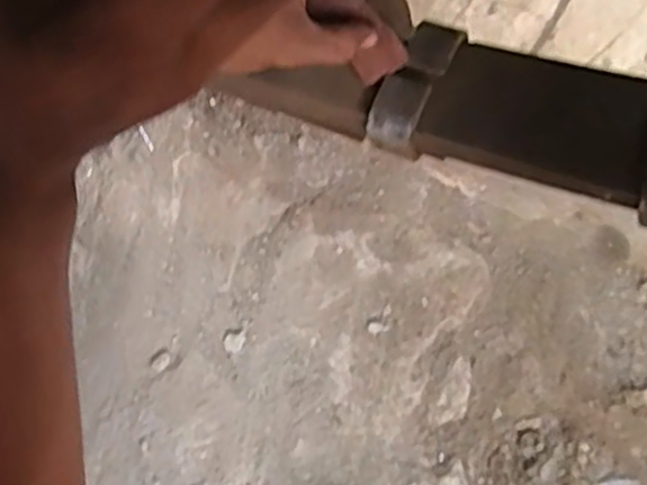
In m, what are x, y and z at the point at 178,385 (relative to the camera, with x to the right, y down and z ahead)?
(-0.125, 0.120, 0.643)

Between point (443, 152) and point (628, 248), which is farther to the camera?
point (628, 248)

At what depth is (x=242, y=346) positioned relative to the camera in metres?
0.651

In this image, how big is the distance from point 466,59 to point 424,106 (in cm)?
3.6

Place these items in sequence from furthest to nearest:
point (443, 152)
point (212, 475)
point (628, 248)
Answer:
point (628, 248) > point (212, 475) > point (443, 152)

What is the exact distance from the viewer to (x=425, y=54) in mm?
405

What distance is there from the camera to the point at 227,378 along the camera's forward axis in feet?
2.126

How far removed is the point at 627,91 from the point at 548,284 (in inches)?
13.73

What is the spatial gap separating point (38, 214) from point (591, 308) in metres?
0.562

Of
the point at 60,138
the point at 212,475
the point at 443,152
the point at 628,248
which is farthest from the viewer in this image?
the point at 628,248

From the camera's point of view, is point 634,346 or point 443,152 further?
point 634,346

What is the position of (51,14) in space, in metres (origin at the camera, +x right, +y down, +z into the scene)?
(-0.086, -0.072, 0.220)

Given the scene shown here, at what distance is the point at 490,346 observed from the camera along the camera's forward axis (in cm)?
69.0

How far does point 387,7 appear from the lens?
0.383 meters

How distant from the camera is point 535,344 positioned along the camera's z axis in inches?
27.39

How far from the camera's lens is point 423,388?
0.667 metres

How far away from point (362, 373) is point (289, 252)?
0.380ft

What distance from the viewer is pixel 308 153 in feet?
2.224

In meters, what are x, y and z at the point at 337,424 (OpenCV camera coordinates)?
(0.007, 0.147, 0.650)

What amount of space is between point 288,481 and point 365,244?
0.204 m

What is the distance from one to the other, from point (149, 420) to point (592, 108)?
0.434m

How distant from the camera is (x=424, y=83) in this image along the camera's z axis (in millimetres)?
402
